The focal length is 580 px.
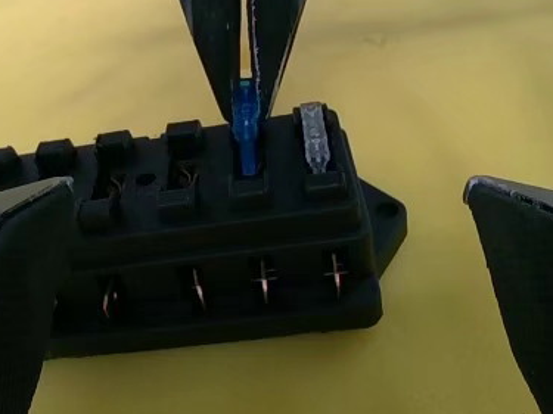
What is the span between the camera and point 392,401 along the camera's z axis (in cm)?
11.4

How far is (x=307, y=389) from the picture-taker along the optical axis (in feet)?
0.385

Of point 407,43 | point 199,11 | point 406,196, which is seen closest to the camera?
point 199,11

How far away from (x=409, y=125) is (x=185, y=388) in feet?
0.315

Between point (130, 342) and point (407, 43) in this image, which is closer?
point (130, 342)

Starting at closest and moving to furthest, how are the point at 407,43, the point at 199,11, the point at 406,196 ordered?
the point at 199,11 < the point at 406,196 < the point at 407,43

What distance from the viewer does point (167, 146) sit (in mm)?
126

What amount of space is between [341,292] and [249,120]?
0.129 ft

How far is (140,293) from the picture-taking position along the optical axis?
0.402 feet

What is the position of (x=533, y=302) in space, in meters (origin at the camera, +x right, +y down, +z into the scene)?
(0.036, 0.013, 0.087)

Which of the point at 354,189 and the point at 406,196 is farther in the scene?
the point at 406,196

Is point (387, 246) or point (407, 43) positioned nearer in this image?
point (387, 246)

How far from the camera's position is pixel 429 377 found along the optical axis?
116 mm

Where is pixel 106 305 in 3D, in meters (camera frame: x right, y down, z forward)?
(-0.036, 0.021, 0.122)

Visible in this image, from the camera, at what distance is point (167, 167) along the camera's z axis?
0.410ft

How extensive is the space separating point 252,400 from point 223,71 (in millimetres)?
65

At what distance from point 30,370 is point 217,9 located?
0.235ft

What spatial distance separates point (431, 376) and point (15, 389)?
76mm

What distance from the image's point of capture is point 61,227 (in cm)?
9.5

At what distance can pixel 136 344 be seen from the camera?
12.5 cm

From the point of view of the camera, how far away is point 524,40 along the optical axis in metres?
0.195

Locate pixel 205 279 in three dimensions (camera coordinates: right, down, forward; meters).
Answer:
(-0.015, 0.015, 0.120)

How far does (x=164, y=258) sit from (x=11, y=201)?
0.138 feet
